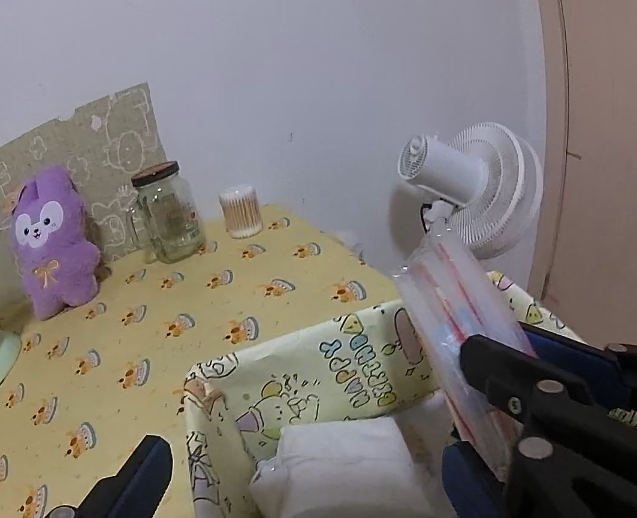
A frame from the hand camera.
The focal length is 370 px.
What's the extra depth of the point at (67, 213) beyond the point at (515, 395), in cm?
36.4cm
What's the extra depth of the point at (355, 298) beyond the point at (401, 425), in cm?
16.1cm
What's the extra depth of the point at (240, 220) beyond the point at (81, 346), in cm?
17.8cm
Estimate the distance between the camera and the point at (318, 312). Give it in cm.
36.2cm
